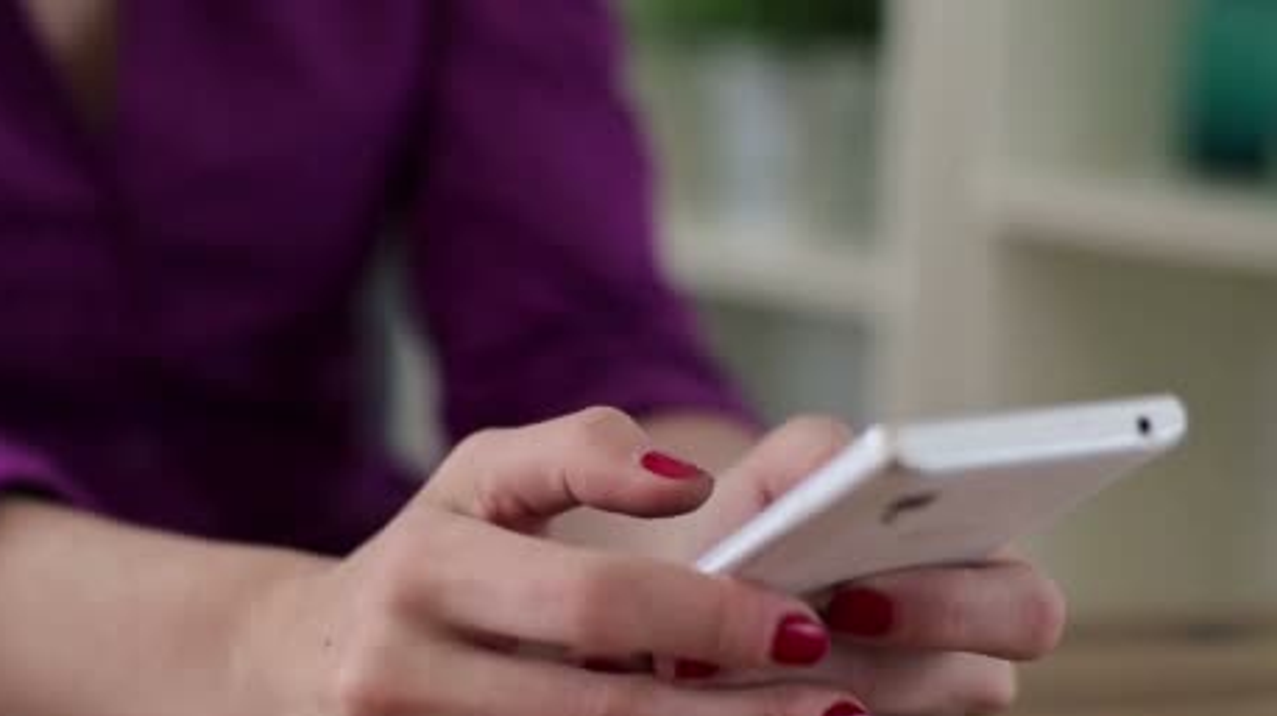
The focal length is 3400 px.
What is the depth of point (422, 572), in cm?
77.3
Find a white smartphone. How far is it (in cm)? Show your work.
Position in the image: (946, 491)
Endpoints: (695, 564), (1186, 413)
Span in pixels = sqrt((1186 - 695)**2 + (564 - 413)**2) = 514 px
Actual span ~ 11.0 cm
Depth = focal length * actual span / span in pixels = 3400 * 11.0 / 514 = 72.8 cm
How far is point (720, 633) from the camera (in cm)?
75.3
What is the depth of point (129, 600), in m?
0.896
